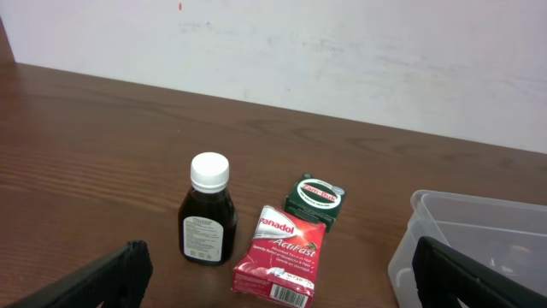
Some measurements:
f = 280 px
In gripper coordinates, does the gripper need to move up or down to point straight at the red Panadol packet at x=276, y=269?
Down.
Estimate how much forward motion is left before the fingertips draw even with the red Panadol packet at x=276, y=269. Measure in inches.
Approximately 3.9 inches.
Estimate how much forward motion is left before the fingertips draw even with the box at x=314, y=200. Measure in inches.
Approximately 8.0 inches.
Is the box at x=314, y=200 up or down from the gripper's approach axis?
Down.
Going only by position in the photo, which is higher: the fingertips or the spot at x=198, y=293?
The fingertips.
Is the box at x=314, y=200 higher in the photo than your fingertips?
Yes.
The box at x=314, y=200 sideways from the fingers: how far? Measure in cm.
4.6 centimeters right.
